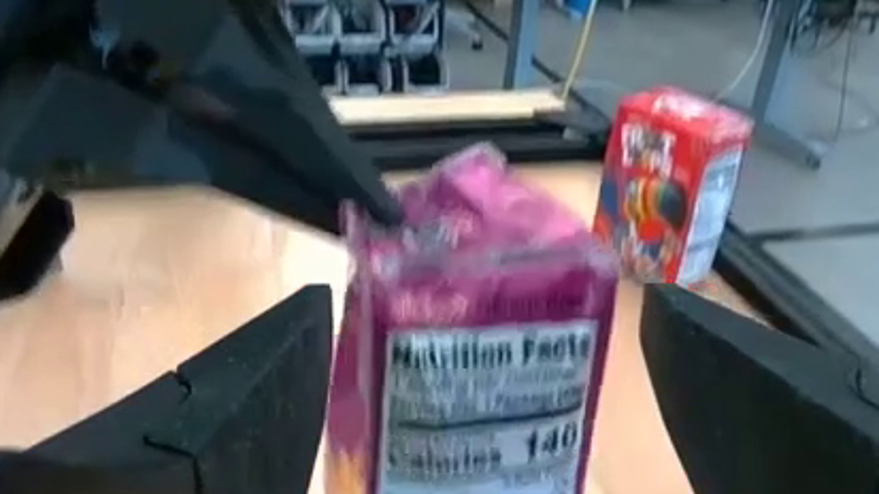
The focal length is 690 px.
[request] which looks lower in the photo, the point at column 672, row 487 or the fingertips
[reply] the point at column 672, row 487
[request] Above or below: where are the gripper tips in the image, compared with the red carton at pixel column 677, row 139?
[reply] below
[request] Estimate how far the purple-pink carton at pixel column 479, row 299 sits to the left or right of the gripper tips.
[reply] left 1 mm
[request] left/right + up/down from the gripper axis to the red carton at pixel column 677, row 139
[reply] right 144 mm and down 58 mm
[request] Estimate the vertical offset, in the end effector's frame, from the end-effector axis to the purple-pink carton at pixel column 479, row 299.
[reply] up 4 mm
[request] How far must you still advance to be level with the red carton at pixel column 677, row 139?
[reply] 299 mm
